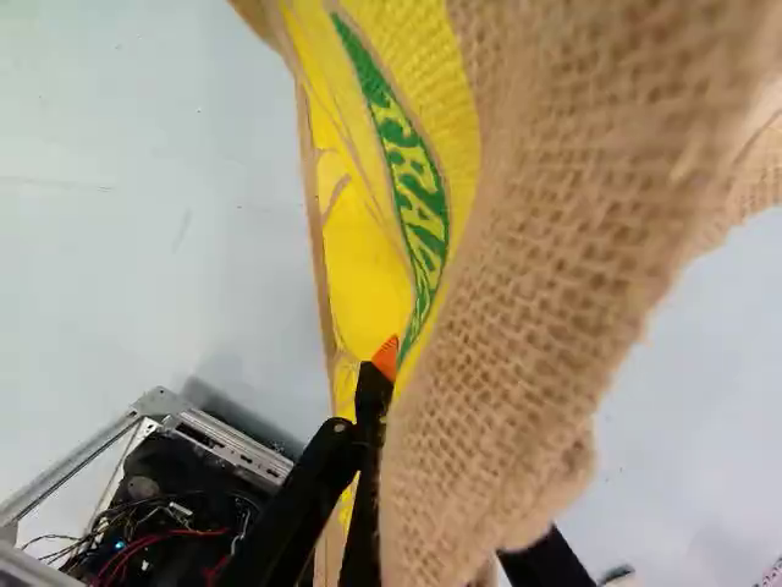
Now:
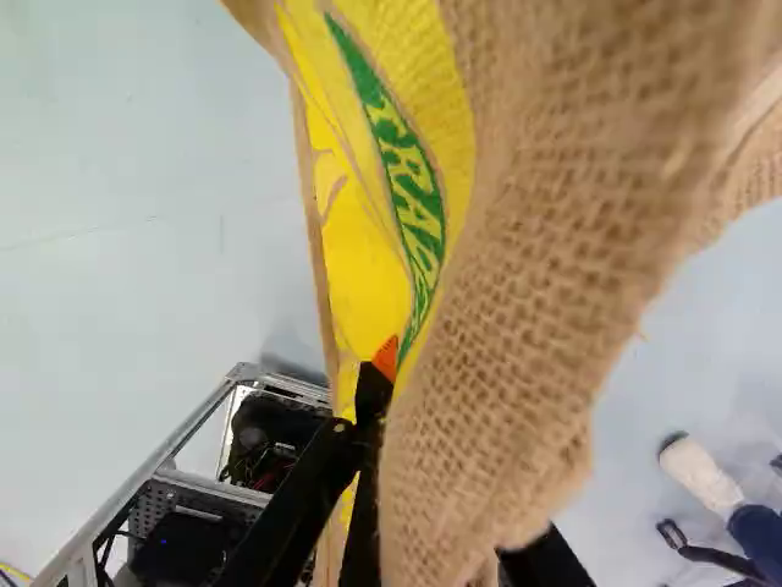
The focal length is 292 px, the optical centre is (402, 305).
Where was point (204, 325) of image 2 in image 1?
[130, 328]
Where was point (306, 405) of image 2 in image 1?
[222, 460]
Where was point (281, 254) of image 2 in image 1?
[246, 273]
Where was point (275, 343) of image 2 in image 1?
[210, 370]
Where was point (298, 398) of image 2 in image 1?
[216, 448]
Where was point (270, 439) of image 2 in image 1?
[165, 496]
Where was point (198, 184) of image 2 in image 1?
[168, 166]
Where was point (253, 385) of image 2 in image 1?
[163, 421]
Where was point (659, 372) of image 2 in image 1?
[624, 500]
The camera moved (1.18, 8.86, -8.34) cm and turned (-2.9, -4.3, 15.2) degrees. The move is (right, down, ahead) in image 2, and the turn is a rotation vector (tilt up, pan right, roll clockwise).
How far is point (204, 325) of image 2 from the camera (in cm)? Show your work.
In image 1: (130, 328)
Lens distortion: small
Corrected for the turn = (130, 328) rotated by (2.9, 4.3, -15.2) degrees = (182, 375)
Parallax in y = 375 - 325 = 50 px
Pixels from centre = 375 - 305 = 70 px
Depth = (focal length * move down - pixels from centre * move ahead) / parallax = (292 * 8.86 - 70 * (-8.34)) / 50 = (2587.12 - (-583.8)) / 50 = 3170.92 / 50 = 63.4 cm
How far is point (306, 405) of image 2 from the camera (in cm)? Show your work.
In image 1: (222, 460)
Lens distortion: small
Corrected for the turn = (222, 460) rotated by (2.9, 4.3, -15.2) degrees = (296, 472)
Parallax in y = 472 - 405 = 67 px
Pixels from centre = 472 - 305 = 167 px
Depth = (focal length * move down - pixels from centre * move ahead) / parallax = (292 * 8.86 - 167 * (-8.34)) / 67 = (2587.12 - (-1392.78)) / 67 = 3979.9 / 67 = 59.4 cm
